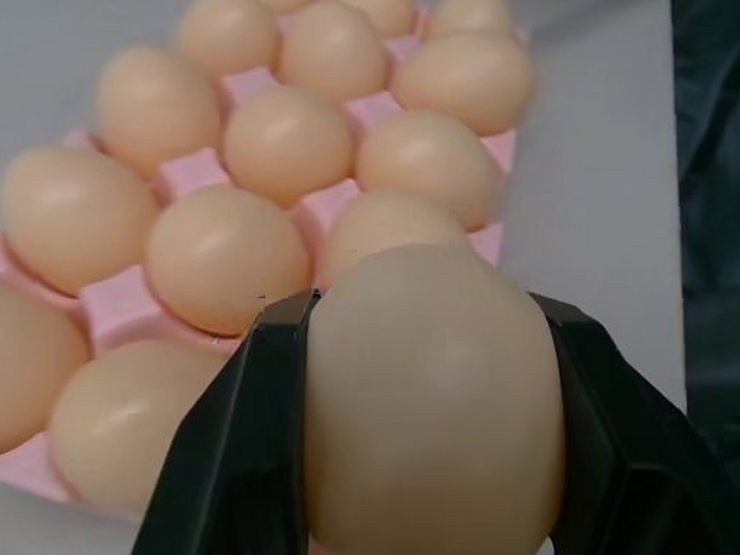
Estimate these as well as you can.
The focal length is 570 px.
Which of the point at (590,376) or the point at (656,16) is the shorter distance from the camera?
The point at (590,376), it seems.
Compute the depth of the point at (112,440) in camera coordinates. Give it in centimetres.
Roughly 10.4 cm.
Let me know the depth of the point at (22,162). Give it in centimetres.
14.0 cm or so.
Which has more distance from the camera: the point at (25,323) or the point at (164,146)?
the point at (164,146)
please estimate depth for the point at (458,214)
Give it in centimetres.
Close to 15.7 cm.
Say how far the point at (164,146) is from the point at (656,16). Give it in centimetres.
Approximately 27.8 cm.
